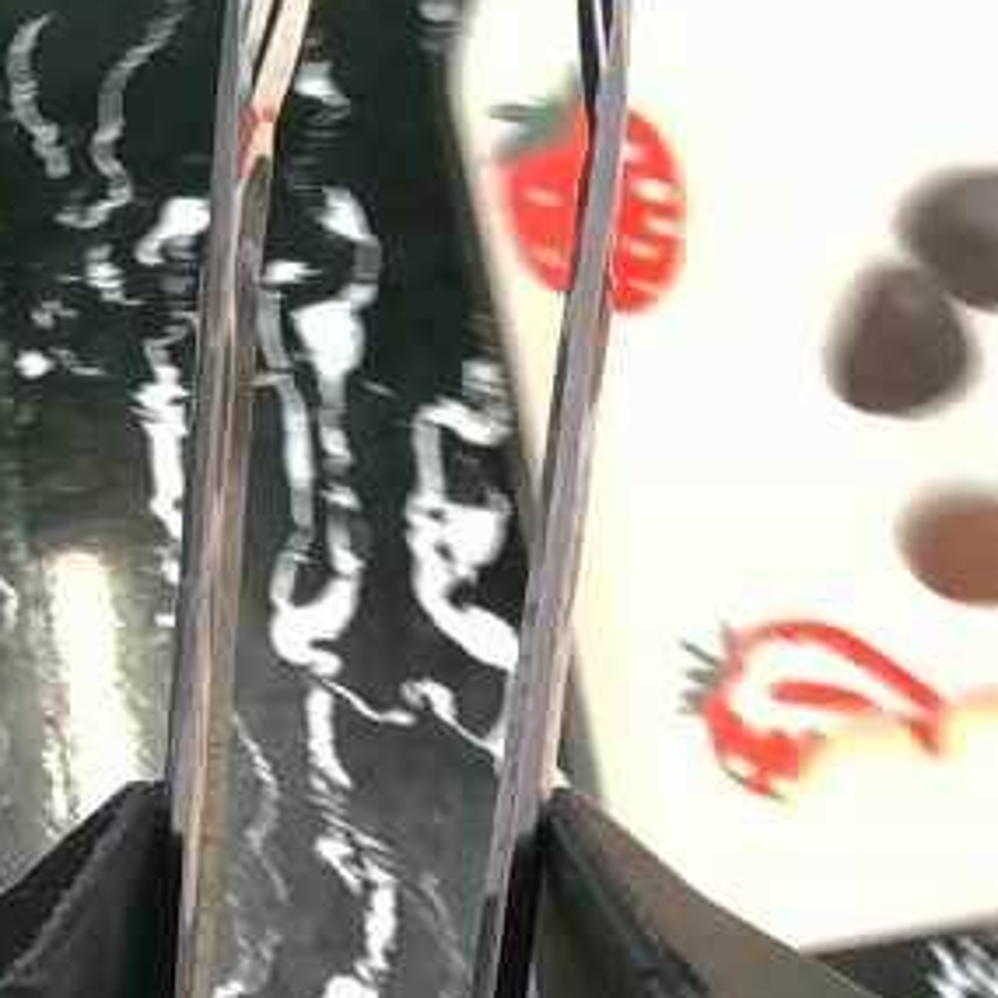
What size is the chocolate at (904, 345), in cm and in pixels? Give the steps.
Actual size ≈ 3.4 cm
Endpoints: (874, 412), (934, 282)
Size in pixels = √((934 - 874)² + (412 - 282)²) = 143 px
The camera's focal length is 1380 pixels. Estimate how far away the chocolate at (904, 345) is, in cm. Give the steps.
Depth = focal length × actual size / size in pixels = 1380 × 3.4 / 143 = 32.8 cm
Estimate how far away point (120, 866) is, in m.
0.119
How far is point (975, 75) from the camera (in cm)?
32.0
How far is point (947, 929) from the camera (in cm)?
33.7
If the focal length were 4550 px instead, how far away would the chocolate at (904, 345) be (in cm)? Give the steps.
Depth = focal length × actual size / size in pixels = 4550 × 3.4 / 143 = 108.2 cm
